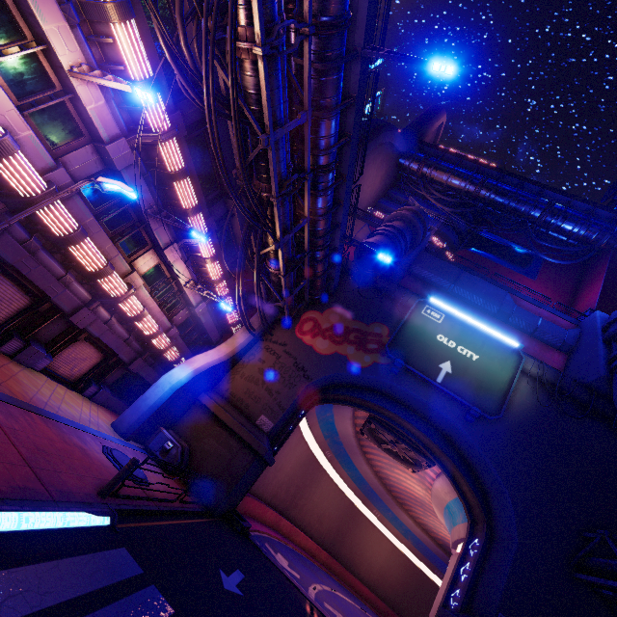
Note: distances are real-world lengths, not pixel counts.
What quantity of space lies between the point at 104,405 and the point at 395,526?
4404 centimetres

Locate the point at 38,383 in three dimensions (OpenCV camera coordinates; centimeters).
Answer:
(-1016, 281, 1159)

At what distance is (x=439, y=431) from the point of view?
67.5ft

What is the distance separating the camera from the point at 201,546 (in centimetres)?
1105

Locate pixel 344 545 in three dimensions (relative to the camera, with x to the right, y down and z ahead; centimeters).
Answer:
(467, 3054, 3981)

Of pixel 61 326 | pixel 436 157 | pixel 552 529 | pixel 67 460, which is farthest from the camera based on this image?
pixel 436 157

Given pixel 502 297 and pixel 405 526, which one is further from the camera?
pixel 405 526

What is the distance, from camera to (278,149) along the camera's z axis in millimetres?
11789

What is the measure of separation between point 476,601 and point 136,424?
1904 cm

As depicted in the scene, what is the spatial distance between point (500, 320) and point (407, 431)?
11.7 metres

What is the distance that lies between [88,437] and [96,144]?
1014 centimetres

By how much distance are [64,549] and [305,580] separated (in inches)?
833

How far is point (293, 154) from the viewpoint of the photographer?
15250 mm

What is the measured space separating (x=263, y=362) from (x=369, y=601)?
41508 mm

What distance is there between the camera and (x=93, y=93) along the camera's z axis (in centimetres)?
952

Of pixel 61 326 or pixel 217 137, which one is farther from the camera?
pixel 61 326

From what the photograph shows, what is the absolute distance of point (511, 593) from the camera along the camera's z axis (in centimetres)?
1428

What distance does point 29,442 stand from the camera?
731 centimetres

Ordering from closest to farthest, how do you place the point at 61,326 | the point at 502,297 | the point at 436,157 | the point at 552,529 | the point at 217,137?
the point at 217,137, the point at 61,326, the point at 552,529, the point at 502,297, the point at 436,157

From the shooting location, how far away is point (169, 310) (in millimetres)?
18234

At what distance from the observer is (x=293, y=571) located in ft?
67.4

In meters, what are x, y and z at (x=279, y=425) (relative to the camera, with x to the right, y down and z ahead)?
(-1.83, 7.28, 19.17)

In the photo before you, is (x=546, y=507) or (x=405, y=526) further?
(x=405, y=526)
